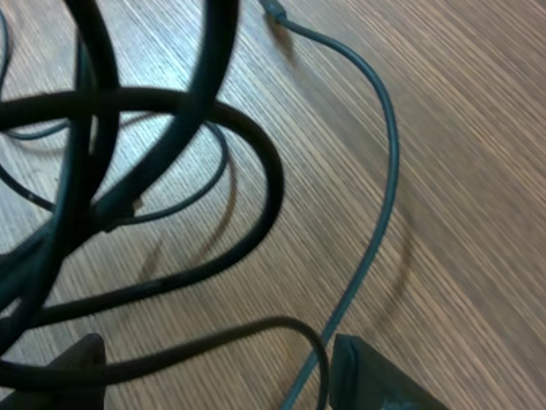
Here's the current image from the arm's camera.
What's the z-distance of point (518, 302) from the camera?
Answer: 0.197m.
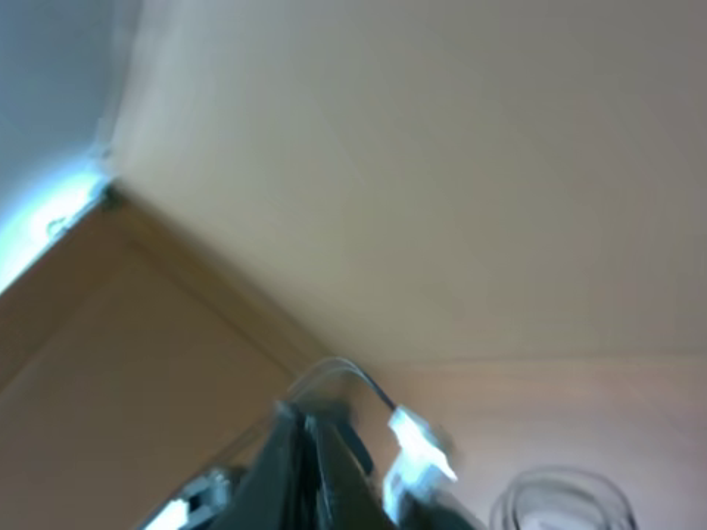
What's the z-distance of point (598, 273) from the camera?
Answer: 0.562m.
